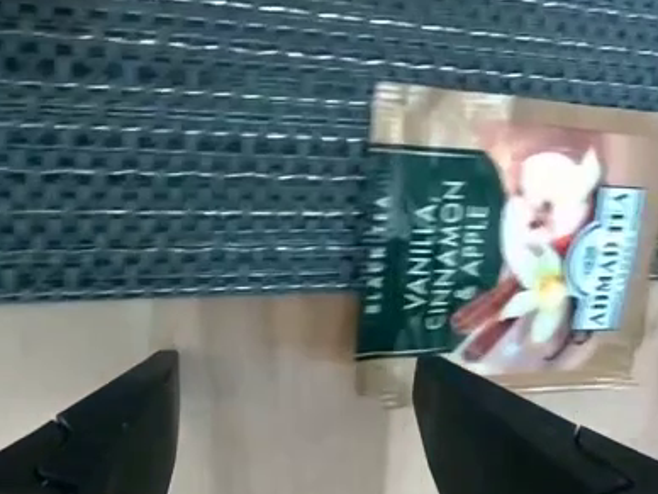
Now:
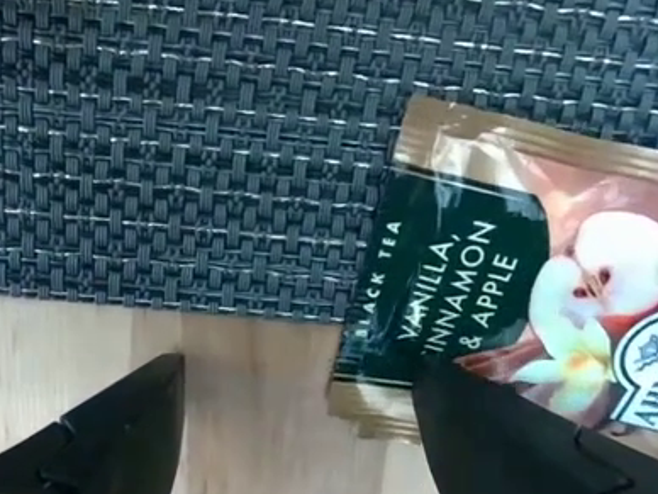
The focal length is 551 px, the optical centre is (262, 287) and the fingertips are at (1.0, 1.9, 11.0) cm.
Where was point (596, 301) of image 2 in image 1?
[545, 229]
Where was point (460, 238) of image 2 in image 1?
[438, 199]
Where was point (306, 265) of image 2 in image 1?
[312, 237]
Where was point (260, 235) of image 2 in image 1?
[269, 213]
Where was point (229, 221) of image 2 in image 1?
[241, 203]
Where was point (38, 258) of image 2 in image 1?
[50, 259]
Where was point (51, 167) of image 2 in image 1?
[61, 163]
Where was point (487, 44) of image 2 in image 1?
[450, 28]
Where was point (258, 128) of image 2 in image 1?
[263, 111]
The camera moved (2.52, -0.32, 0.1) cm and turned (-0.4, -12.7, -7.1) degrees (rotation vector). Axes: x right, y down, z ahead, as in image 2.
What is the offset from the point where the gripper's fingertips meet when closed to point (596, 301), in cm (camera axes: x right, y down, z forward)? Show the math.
Same point in image 1: (545, 229)
Lens distortion: small
With the camera's turn undone = (545, 229) rotated by (0.4, 12.7, 7.1) degrees = (729, 265)
Shift in x = 729 - 596 = 133 px
Pixels from centre = 729 - 262 = 467 px
Depth = (focal length * move right - pixels from centre * move ahead) / shift = (551 * 2.52 - 467 * 0.1) / 133 = (1388.52 - 46.7) / 133 = 1341.82 / 133 = 10.1 cm
Right of the camera = (x - centre x) * depth / focal length = (596 - 262) * 10.1 / 551 = 6.1 cm
Down from the camera = (y - centre y) * depth / focal length = (301 - 287) * 10.1 / 551 = 0.3 cm
From the fingertips = (right, down, depth) - fingertips = (6.1, 0.3, 10.1) - (1.0, 1.9, 11.0) = (5.1, -1.6, -0.9) cm
Between the fingers? no
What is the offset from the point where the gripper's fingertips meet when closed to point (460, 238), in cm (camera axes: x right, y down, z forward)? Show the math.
Same point in image 1: (438, 199)
Lens distortion: small
With the camera's turn undone = (438, 199) rotated by (0.4, 12.7, 7.1) degrees = (597, 218)
Shift in x = 597 - 460 = 137 px
Pixels from centre = 597 - 262 = 335 px
Depth = (focal length * move right - pixels from centre * move ahead) / shift = (551 * 2.52 - 335 * 0.1) / 137 = (1388.52 - 33.5) / 137 = 1355.02 / 137 = 9.9 cm
Right of the camera = (x - centre x) * depth / focal length = (460 - 262) * 9.9 / 551 = 3.6 cm
Down from the camera = (y - centre y) * depth / focal length = (238 - 287) * 9.9 / 551 = -0.9 cm
From the fingertips = (right, down, depth) - fingertips = (3.6, -0.9, 9.9) - (1.0, 1.9, 11.0) = (2.6, -2.8, -1.1) cm
Between the fingers? no
